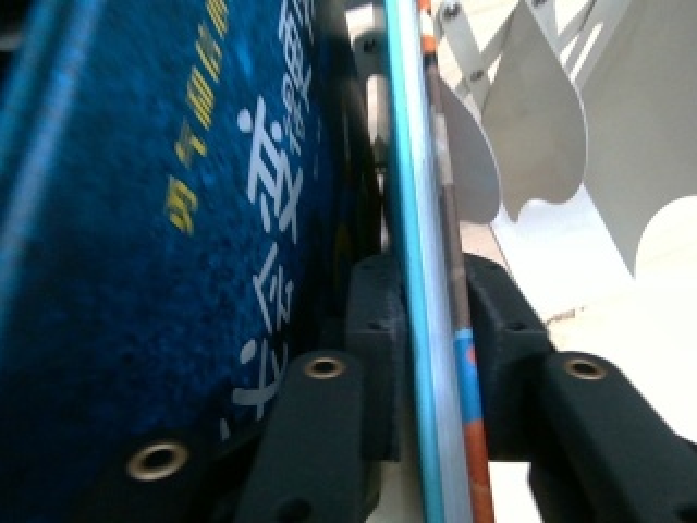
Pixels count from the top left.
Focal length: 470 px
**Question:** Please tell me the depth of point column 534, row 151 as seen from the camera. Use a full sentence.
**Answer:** In camera coordinates, point column 534, row 151 has a depth of 279 millimetres.

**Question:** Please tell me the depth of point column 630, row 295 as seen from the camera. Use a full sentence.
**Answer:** In camera coordinates, point column 630, row 295 has a depth of 330 millimetres.

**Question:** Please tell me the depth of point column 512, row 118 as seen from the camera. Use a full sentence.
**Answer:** In camera coordinates, point column 512, row 118 has a depth of 291 millimetres.

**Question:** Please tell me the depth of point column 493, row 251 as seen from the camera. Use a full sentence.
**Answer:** In camera coordinates, point column 493, row 251 has a depth of 351 millimetres.

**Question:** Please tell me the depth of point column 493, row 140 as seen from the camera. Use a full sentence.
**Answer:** In camera coordinates, point column 493, row 140 has a depth of 328 millimetres.

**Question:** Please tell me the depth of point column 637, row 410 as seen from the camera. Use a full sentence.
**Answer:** In camera coordinates, point column 637, row 410 has a depth of 60 millimetres.

